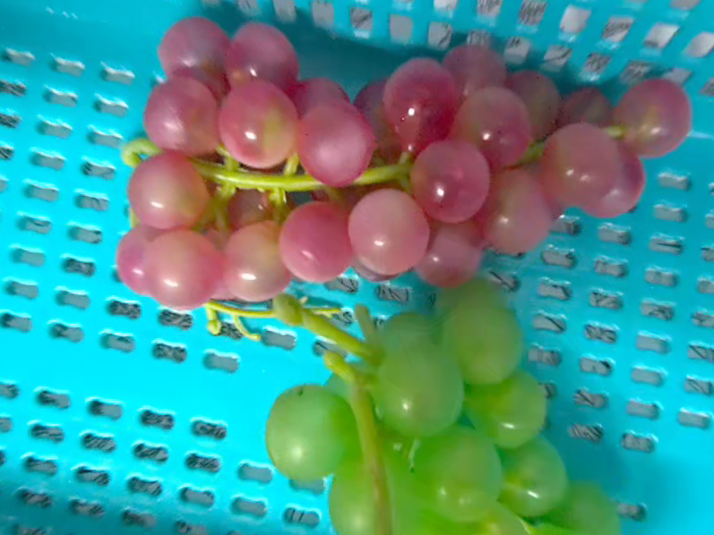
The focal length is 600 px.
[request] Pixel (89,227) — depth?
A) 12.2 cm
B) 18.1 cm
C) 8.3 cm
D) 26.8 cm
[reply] B)
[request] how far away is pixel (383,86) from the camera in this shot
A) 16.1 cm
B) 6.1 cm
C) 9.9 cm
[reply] A)
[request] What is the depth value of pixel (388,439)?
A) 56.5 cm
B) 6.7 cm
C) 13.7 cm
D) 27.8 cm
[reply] C)
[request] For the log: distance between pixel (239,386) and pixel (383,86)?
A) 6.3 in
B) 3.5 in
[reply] B)
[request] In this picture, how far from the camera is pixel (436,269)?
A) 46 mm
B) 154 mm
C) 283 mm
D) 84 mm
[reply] B)
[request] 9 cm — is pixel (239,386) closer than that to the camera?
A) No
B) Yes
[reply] A)
